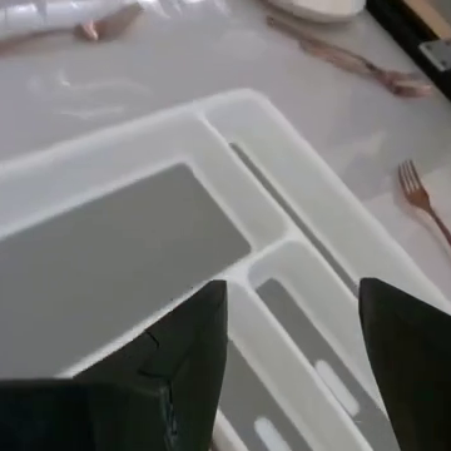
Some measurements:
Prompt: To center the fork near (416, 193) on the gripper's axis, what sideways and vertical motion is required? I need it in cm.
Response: The alignment correction needed for the fork near (416, 193) in the end effector's frame is 16.0 cm to the right and 5.7 cm down.

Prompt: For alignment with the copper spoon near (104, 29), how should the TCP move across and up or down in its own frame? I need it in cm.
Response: Go 15.6 cm to the left and 10.3 cm up.

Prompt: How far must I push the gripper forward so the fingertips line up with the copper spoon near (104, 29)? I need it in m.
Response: 0.328 m more.

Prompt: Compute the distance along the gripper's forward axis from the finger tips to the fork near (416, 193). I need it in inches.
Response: About 12.8 in, forward only.

